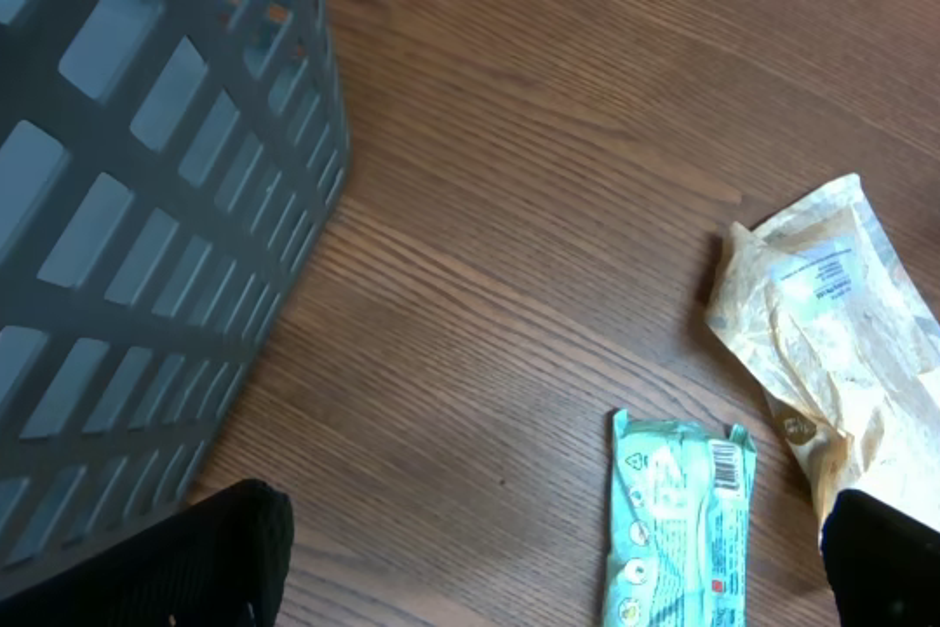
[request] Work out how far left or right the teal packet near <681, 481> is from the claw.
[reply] right by 2.7 inches
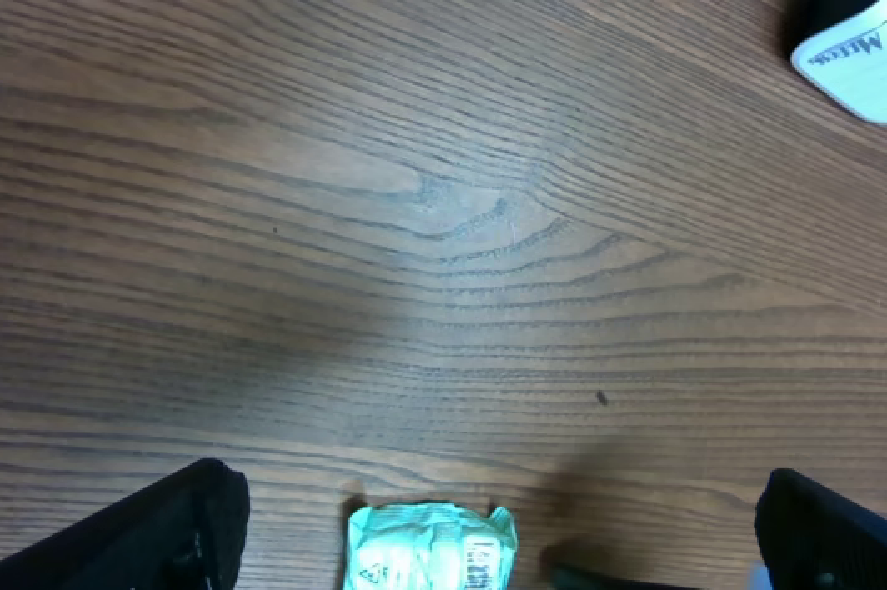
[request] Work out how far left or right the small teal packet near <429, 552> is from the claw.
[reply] left by 1.1 inches
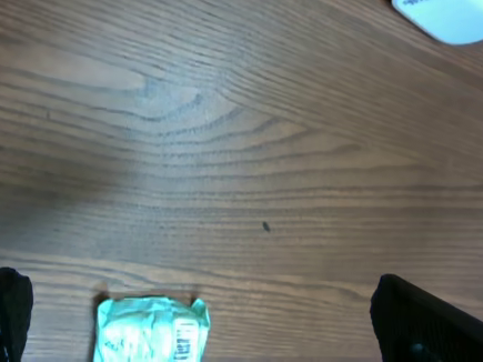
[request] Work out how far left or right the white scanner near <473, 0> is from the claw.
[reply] right by 7.5 inches
